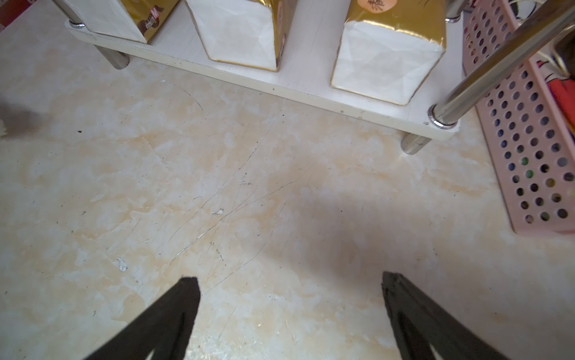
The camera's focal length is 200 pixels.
Distance and direction, both horizontal and vertical, from the gripper's aim to the pink basket at pixel column 516, row 151? (in inches)
Answer:
right by 10.6, up by 0.2
What's the camera's distance to the pink basket at pixel column 516, row 151? (in inches)
Answer:
9.5
